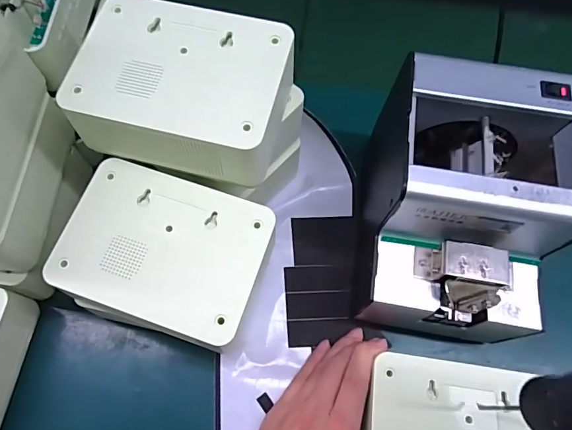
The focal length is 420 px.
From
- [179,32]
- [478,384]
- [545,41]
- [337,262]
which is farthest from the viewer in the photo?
[545,41]

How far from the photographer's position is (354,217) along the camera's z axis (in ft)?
1.372

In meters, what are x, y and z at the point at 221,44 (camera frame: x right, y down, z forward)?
(-0.044, -0.115, 0.286)

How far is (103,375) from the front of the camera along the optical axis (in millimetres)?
355

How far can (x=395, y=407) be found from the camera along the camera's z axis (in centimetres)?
31.1

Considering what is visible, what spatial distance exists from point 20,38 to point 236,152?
0.774 feet

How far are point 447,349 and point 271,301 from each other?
0.162m

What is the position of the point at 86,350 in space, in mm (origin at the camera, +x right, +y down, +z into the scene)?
(-178, 120, 361)

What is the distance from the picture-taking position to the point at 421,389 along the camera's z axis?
0.317 metres

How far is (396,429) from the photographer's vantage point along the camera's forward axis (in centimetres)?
30.6

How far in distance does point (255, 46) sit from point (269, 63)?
1.7cm

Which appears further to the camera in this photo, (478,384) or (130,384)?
(130,384)

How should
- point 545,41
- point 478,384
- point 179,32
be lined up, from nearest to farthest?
point 179,32, point 478,384, point 545,41

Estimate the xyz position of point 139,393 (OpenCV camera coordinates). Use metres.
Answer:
(-0.126, 0.153, 0.350)

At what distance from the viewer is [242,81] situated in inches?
10.84

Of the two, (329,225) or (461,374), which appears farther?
(329,225)

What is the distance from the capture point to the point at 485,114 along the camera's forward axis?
0.325m

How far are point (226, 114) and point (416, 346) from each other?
26.4 cm

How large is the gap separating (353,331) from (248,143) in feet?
0.669

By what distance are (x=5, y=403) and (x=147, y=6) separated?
1.085ft

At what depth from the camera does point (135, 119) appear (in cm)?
25.7

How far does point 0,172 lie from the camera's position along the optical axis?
0.900 feet

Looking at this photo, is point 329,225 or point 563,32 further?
point 563,32
